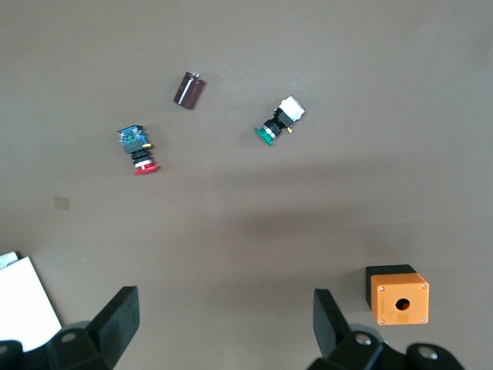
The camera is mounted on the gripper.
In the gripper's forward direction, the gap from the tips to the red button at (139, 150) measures 339 millimetres.
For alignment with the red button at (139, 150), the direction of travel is left.
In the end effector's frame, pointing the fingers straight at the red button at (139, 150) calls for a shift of 166 millimetres to the left and 80 millimetres up.
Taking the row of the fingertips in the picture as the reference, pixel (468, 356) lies below it.
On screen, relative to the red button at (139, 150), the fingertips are lower.
